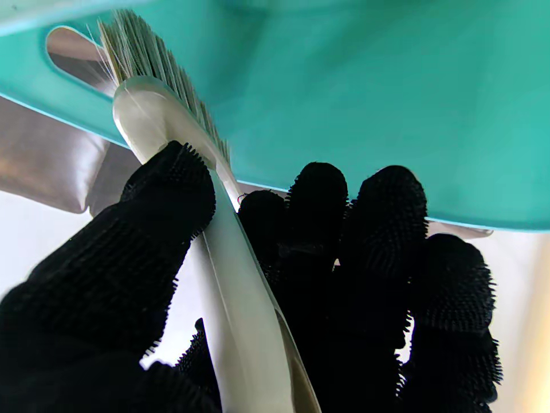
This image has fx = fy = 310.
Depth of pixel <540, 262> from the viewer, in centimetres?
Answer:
43.8 centimetres
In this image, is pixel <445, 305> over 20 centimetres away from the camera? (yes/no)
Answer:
No
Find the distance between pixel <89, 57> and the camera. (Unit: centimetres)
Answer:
38.6 centimetres
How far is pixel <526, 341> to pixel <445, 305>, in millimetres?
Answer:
485 millimetres
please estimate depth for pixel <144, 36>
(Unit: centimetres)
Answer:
13.0 centimetres
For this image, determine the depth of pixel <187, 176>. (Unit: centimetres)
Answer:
8.5 centimetres
